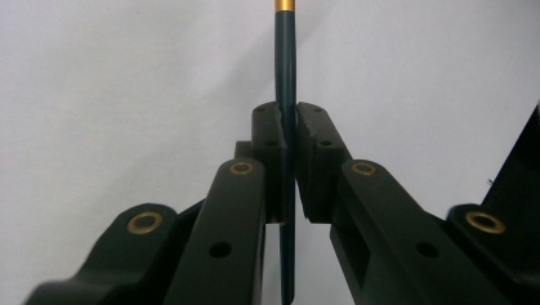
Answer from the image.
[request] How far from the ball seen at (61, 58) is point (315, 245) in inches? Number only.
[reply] Ball not visible
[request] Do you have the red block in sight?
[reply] No
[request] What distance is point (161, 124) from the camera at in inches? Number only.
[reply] 5.8
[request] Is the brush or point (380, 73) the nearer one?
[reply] brush
